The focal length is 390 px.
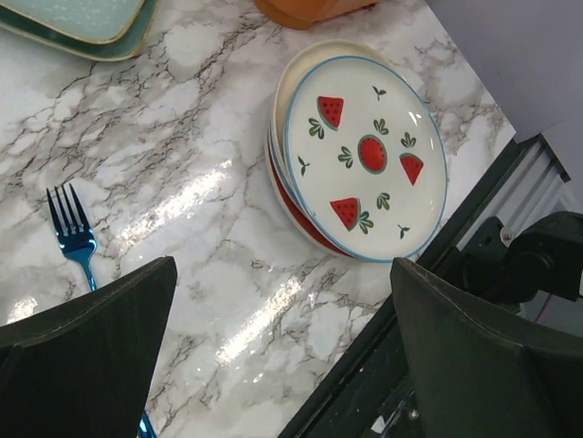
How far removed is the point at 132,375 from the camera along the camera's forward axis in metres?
0.11

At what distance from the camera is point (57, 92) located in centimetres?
32.3

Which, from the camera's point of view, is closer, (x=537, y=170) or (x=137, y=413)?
(x=137, y=413)

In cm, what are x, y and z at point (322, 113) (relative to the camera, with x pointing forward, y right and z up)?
(36.7, 3.0, 10.0)

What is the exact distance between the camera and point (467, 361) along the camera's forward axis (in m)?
0.08

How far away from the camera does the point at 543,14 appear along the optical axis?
529mm

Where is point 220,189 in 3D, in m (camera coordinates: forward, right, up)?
(0.366, -0.067, 0.028)

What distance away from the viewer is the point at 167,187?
34.5 cm

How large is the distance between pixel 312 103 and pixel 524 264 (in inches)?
10.20

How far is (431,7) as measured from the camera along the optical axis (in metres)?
0.61

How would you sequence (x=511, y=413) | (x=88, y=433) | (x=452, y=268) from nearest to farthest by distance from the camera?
(x=511, y=413), (x=88, y=433), (x=452, y=268)

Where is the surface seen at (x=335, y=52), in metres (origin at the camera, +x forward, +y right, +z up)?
(0.393, 0.045, 0.169)

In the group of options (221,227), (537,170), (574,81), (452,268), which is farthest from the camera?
(537,170)

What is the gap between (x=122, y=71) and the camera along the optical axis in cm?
35.2

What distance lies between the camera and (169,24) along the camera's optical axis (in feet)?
1.26

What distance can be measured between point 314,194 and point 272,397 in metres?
0.18

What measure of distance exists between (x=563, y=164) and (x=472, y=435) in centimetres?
69.7

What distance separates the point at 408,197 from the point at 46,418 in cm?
38.1

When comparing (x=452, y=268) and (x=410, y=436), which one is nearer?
(x=410, y=436)

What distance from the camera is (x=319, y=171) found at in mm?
355

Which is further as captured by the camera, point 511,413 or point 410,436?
point 410,436

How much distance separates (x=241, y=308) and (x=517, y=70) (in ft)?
1.83

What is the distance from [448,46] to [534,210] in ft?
0.93
